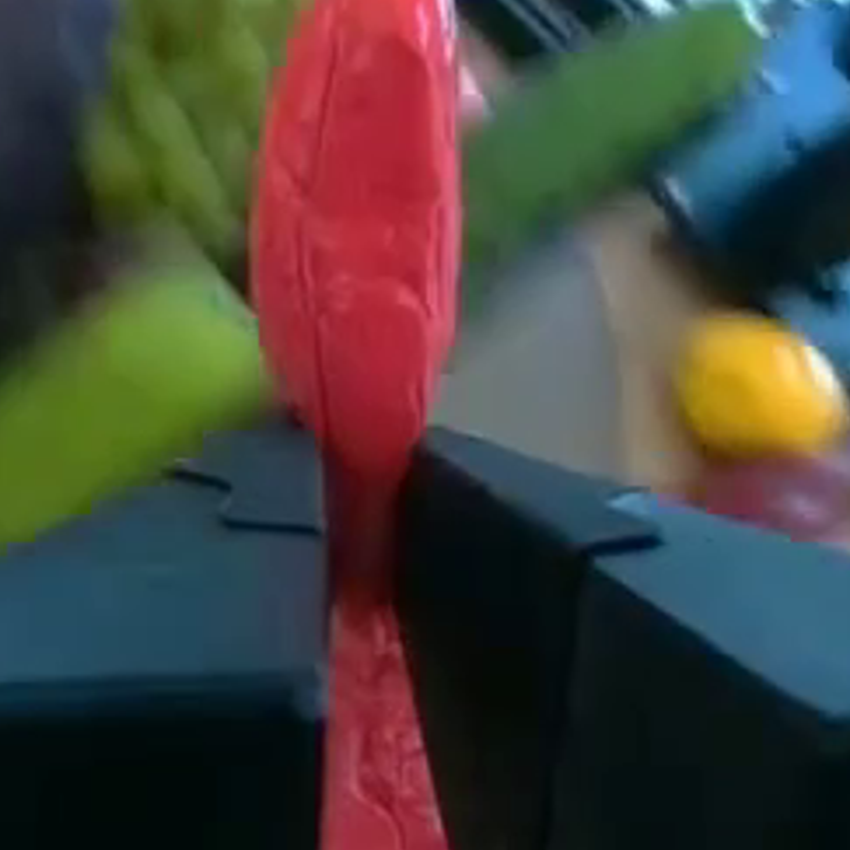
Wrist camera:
What's the minimum gripper opening that fits around the yellow fruit at (760, 386), in centimeters?
approximately 6.0 centimetres

How far back from the lens is the long red toy pepper at (355, 204), in centimeters?
approximately 10.3 centimetres

From this vantage point, how far off is the yellow fruit at (760, 386), in centimeters?
approximately 42.5 centimetres

